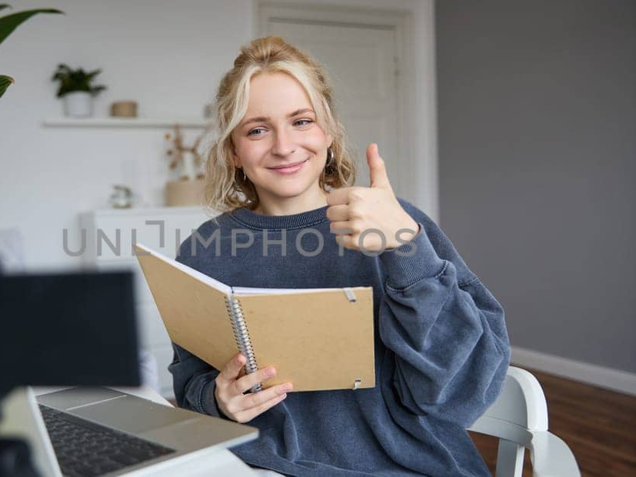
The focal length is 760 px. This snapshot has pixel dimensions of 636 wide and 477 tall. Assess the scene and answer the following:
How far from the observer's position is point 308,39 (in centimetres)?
439

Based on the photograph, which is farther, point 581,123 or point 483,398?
point 581,123

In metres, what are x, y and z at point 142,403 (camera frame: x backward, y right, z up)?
(-1.02, -0.24, -0.22)

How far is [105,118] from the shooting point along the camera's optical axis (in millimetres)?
3712

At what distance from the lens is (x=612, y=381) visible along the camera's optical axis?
12.1ft

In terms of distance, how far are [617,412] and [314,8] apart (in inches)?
102

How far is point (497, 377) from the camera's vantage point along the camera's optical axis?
108 centimetres

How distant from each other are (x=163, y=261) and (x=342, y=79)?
12.1 ft

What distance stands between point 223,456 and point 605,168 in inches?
127

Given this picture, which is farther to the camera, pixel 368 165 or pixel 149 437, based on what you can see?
pixel 368 165

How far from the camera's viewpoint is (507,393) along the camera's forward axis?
1.09m

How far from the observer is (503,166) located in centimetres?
421

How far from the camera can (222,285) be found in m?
0.90

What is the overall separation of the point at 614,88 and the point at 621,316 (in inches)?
40.8

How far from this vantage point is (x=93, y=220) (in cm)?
351

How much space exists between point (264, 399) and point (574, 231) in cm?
313

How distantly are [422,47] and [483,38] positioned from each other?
1.52 ft

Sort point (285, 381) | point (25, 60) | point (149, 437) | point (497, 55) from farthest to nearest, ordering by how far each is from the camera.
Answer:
1. point (497, 55)
2. point (25, 60)
3. point (285, 381)
4. point (149, 437)

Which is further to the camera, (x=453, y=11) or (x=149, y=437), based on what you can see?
(x=453, y=11)

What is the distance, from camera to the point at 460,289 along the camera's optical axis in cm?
108

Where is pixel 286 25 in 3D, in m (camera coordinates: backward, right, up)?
(-4.33, -0.18, 1.20)

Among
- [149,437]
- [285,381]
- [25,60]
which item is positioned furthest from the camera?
[25,60]

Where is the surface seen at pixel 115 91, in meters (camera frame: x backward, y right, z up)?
(-3.81, -1.03, 0.75)
